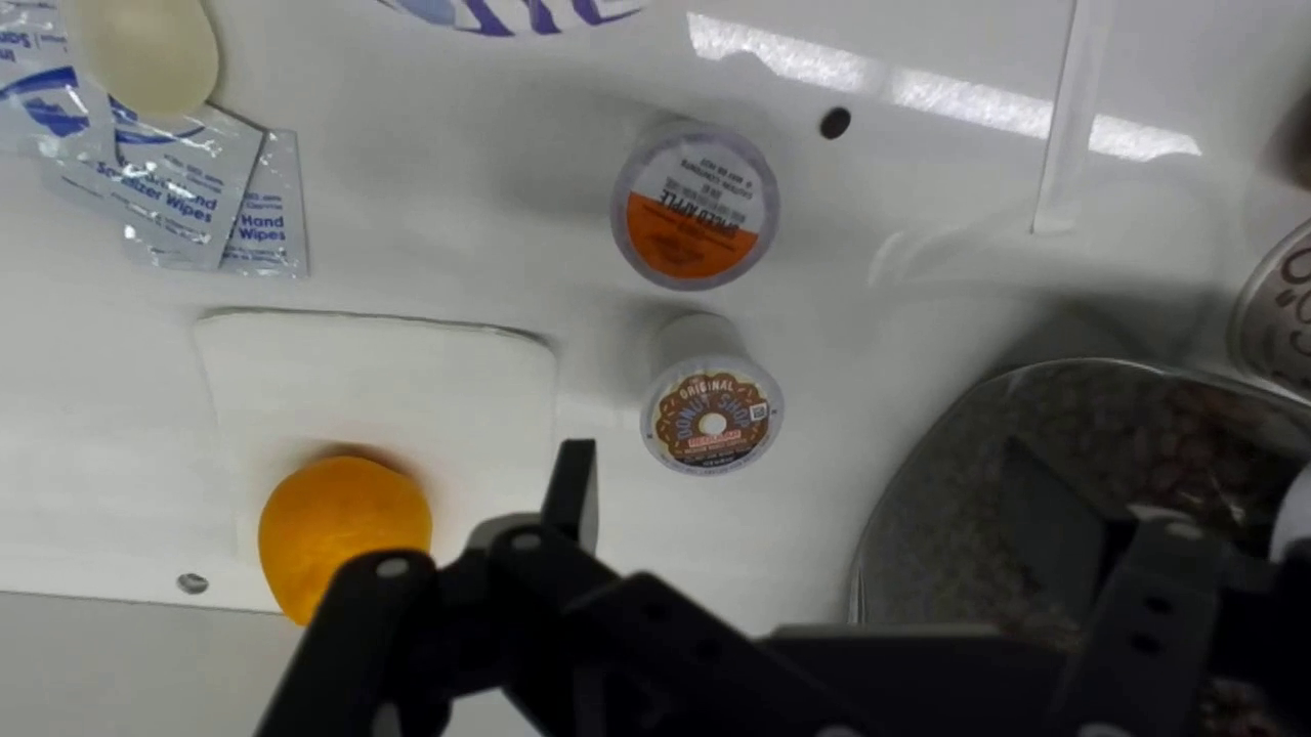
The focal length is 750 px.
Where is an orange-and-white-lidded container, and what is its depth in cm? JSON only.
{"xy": [693, 208], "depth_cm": 21.9}
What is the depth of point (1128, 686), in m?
0.077
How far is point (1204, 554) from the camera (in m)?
0.110
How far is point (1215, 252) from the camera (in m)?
0.293
